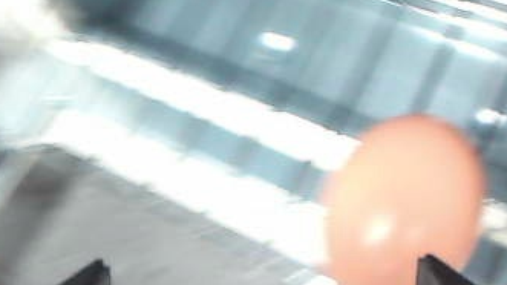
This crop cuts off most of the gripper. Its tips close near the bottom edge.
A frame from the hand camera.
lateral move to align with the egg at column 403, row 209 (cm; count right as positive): +4
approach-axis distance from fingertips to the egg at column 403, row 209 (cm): 7
